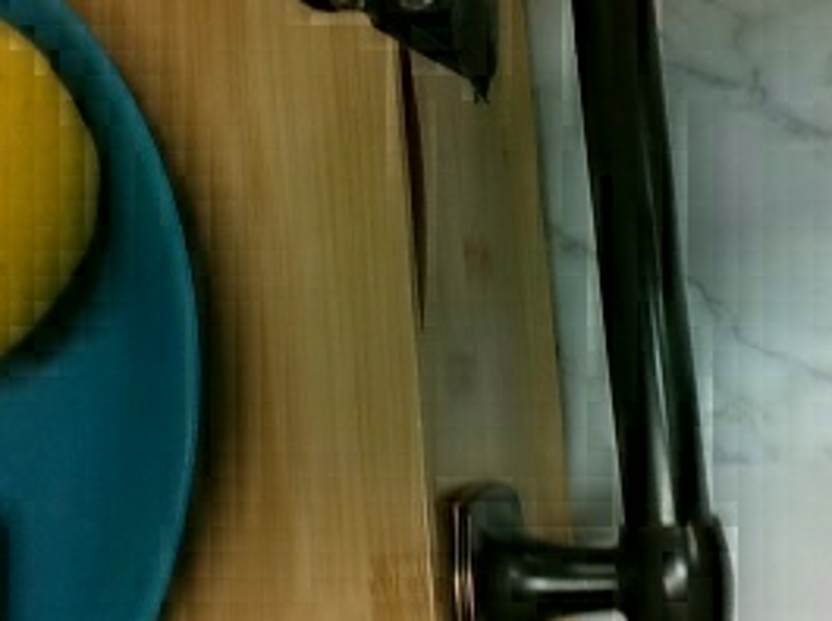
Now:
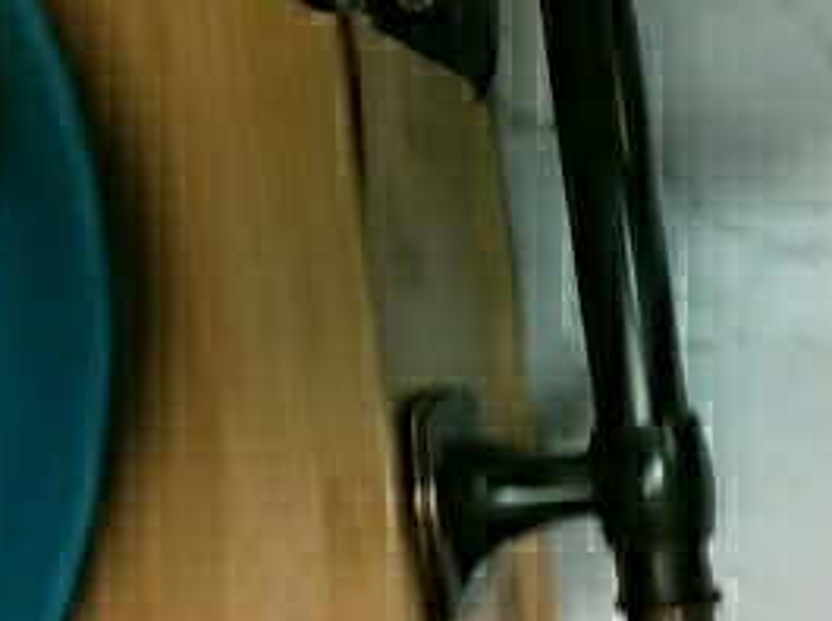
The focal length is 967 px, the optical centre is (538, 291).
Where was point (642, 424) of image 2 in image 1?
[666, 524]
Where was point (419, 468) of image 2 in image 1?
[458, 553]
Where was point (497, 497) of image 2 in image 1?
[529, 583]
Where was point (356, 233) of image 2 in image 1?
[415, 339]
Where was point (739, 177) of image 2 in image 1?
[775, 303]
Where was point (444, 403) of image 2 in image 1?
[486, 493]
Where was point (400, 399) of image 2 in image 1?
[446, 492]
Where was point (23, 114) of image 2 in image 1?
[146, 229]
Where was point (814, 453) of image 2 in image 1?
out of view
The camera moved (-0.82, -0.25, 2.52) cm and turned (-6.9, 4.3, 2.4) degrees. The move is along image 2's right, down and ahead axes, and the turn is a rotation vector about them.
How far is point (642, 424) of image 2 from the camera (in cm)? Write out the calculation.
In image 1: (666, 524)
Lens distortion: small
Corrected for the turn = (666, 524) rotated by (6.9, -4.3, -2.4) degrees = (598, 399)
Parallax in x = 598 - 642 = -44 px
Pixels from centre = 598 - 538 = 60 px
Depth = (focal length * move right - pixels from centre * move ahead) / parallax = (967 * (-0.82) - 60 * 2.52) / (-44) = (-792.94 - 151.2) / (-44) = -944.14 / (-44) = 21.5 cm
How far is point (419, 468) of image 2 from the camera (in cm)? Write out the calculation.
In image 1: (458, 553)
Lens distortion: small
Corrected for the turn = (458, 553) rotated by (6.9, -4.3, -2.4) degrees = (396, 438)
Parallax in y = 438 - 468 = -30 px
Pixels from centre = 438 - 291 = 147 px
Depth = (focal length * move down - pixels from centre * move ahead) / parallax = (967 * (-0.25) - 147 * 2.52) / (-30) = (-241.75 - 370.44) / (-30) = -612.19 / (-30) = 20.4 cm
